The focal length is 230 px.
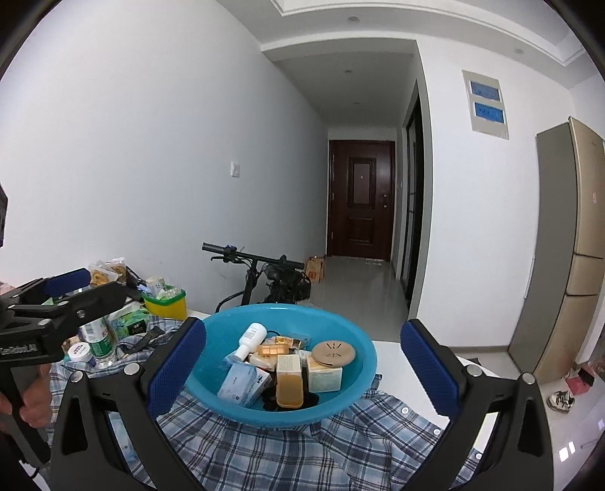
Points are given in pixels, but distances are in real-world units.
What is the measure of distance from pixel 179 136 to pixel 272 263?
77.5cm

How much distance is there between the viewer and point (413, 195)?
2.44 m

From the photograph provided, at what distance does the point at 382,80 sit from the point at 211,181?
2.12 meters

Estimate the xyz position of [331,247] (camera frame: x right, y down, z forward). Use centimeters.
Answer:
(57.8, -9.2, 440.8)

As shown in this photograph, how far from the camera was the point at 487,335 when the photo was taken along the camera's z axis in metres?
1.31

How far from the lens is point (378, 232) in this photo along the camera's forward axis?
4.04 m

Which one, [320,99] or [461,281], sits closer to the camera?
[461,281]

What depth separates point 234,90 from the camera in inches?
47.88

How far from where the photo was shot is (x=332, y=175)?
4092 millimetres

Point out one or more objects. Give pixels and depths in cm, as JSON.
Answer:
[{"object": "basin", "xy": [362, 358], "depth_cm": 36.3}]

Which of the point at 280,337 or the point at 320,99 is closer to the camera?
the point at 280,337

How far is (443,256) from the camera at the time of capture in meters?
1.34

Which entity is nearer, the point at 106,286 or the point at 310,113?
the point at 106,286

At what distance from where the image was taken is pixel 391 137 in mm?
3548

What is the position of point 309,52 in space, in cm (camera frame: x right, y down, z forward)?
(7.0, -171.7, 144.2)

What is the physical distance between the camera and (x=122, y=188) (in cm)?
67.4

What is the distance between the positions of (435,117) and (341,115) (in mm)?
2469

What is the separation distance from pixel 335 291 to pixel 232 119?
2.19 meters
